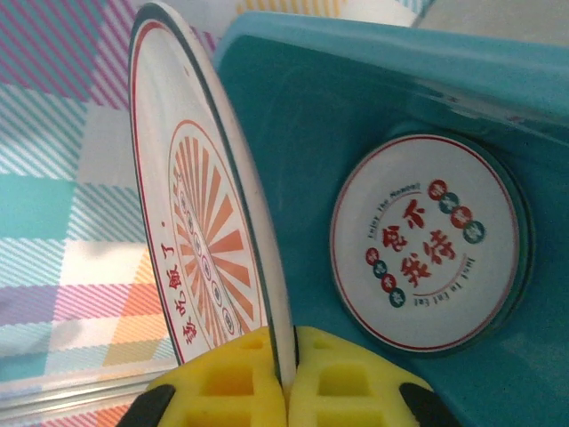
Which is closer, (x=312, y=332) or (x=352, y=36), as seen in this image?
(x=312, y=332)

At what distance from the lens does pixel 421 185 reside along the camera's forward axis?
0.909 feet

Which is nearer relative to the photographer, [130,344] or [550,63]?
[550,63]

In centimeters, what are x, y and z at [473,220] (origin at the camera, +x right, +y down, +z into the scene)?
(13.4, 0.4, 24.1)

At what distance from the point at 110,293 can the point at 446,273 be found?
1.400 feet

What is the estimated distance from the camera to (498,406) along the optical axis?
0.240 metres

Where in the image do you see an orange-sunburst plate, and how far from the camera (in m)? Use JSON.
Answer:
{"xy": [196, 231], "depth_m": 0.165}

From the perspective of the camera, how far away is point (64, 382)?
2.054ft

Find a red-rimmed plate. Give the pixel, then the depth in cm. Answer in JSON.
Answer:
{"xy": [426, 243], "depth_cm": 27.1}

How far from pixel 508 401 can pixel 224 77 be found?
0.977 feet

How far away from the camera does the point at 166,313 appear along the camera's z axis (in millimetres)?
218

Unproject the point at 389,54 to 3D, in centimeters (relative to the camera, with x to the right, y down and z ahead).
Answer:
(3.6, -5.3, 11.5)

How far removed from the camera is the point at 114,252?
42.5cm

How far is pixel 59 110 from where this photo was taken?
28.2 cm

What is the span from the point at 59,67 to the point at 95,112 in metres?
0.043

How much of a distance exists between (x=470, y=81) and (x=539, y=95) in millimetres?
18

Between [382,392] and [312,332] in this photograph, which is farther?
[312,332]

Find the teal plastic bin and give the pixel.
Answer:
(383, 89)

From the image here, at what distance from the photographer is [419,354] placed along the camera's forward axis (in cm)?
26.7

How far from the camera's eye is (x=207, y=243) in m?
0.156
